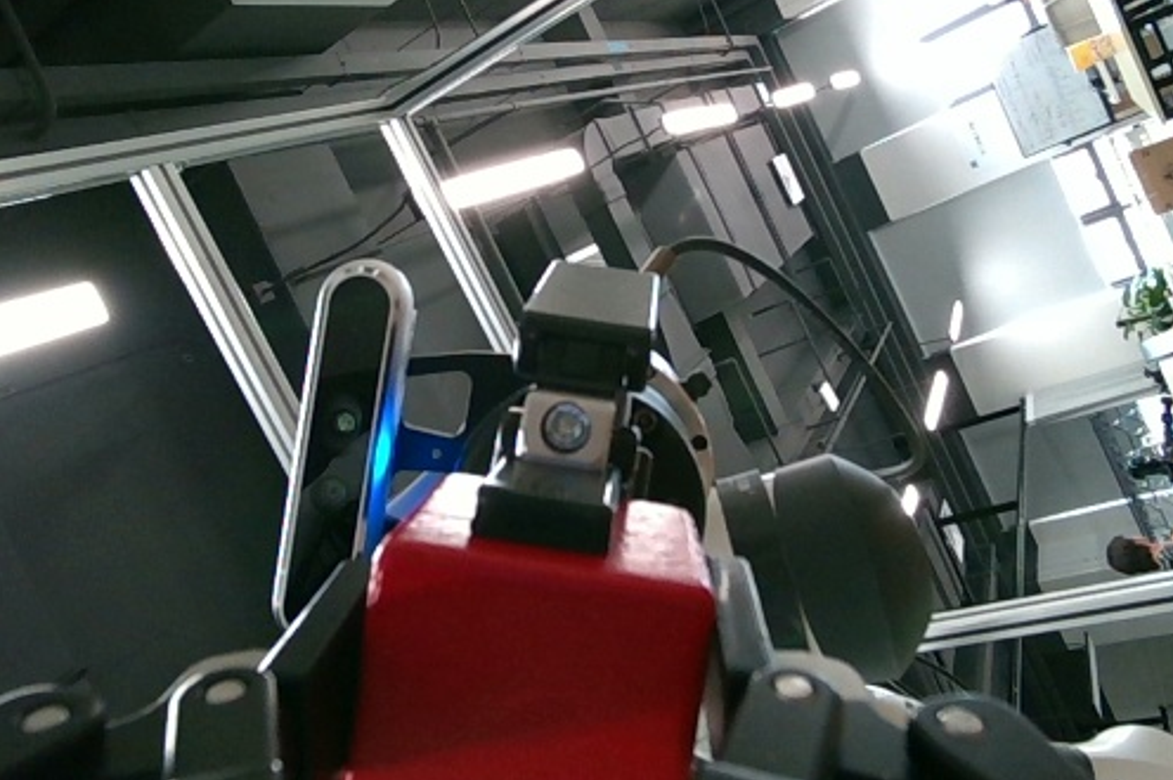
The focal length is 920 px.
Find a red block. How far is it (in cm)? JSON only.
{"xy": [533, 677], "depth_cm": 13.6}
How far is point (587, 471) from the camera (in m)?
0.150
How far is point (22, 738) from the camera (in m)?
0.102
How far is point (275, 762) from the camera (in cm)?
9.9
